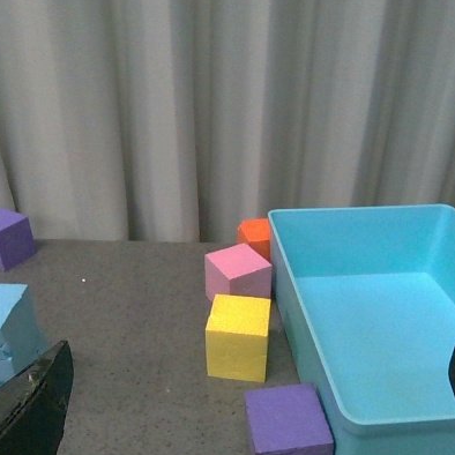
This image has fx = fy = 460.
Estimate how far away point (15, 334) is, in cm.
39.1
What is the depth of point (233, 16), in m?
0.59
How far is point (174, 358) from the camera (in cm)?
49.5
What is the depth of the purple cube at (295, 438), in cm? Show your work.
Real size ≈ 6.0 cm
Edge pixels: (250, 446), (330, 433)
Size in pixels = √((330 - 250)² + (446 - 433)²) = 81 px
Depth = focal length × real size / size in pixels = 460 × 6.0 / 81 = 34.1 cm
